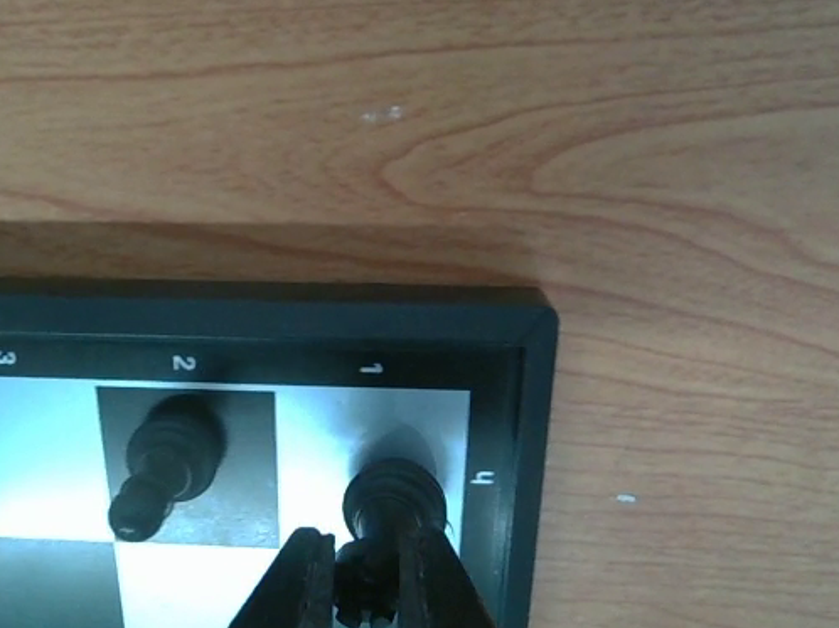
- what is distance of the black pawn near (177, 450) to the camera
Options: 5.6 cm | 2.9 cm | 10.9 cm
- 10.9 cm
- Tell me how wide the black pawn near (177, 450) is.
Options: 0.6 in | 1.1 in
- 0.6 in
